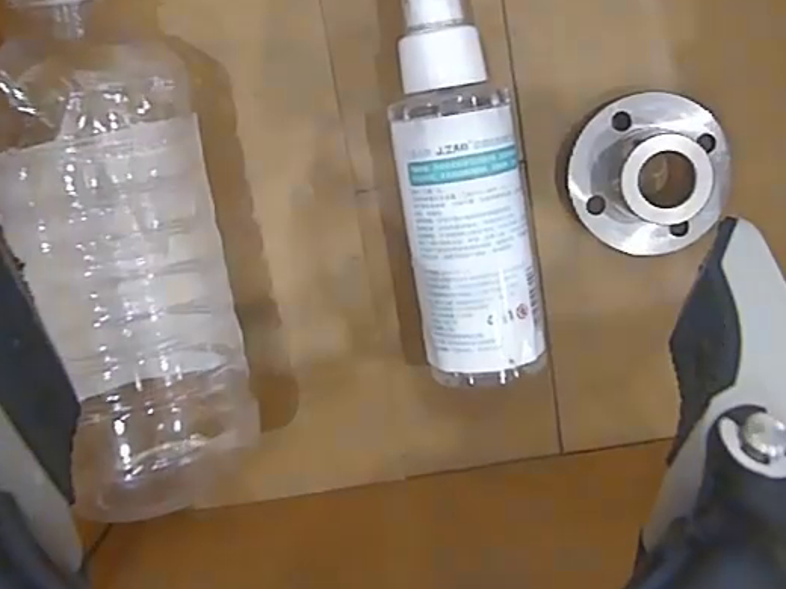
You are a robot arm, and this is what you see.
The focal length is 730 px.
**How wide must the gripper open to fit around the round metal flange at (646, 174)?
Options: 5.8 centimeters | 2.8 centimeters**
5.8 centimeters

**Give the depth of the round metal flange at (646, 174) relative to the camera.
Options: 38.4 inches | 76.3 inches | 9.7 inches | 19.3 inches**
9.7 inches

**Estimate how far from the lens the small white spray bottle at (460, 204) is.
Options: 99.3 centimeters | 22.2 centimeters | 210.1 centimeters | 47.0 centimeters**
22.2 centimeters

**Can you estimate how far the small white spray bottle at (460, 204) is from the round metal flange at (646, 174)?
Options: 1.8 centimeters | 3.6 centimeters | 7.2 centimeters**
7.2 centimeters

